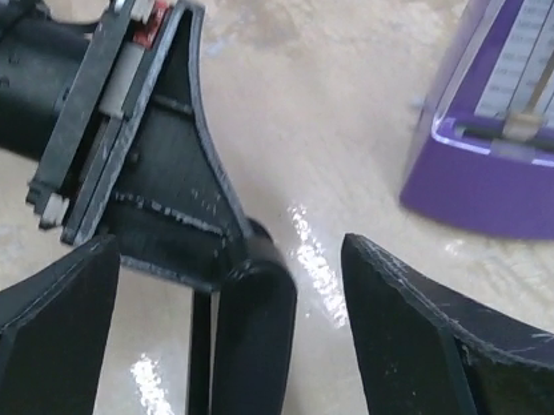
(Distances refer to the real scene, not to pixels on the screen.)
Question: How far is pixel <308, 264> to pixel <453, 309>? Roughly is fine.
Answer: They're about 23 centimeters apart.

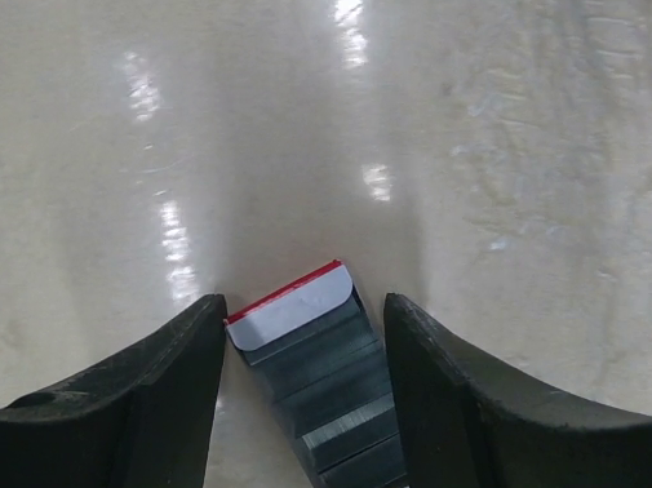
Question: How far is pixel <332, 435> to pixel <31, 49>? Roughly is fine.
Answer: They're about 14 centimeters apart.

